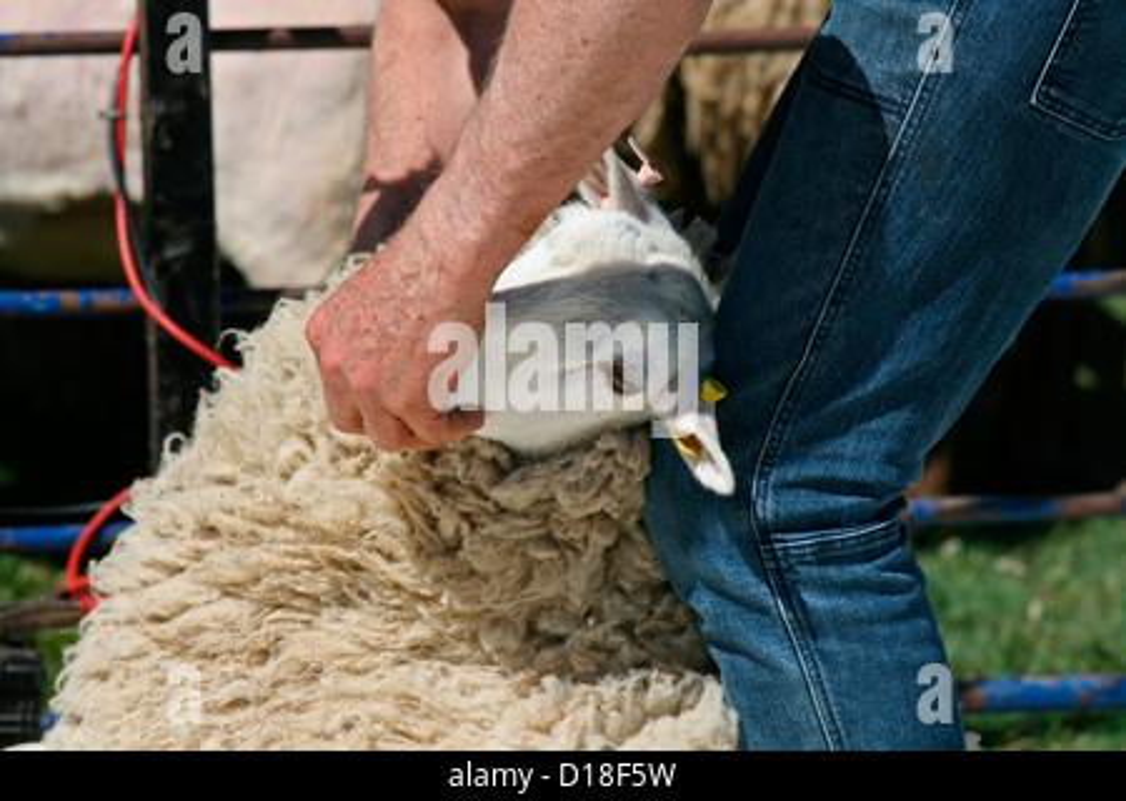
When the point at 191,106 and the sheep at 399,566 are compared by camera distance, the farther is the point at 191,106.
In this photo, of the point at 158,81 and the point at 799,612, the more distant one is the point at 158,81.
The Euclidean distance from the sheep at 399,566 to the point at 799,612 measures 0.29m.
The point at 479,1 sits 1.61m from the camera.
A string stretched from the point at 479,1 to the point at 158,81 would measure 0.28m.
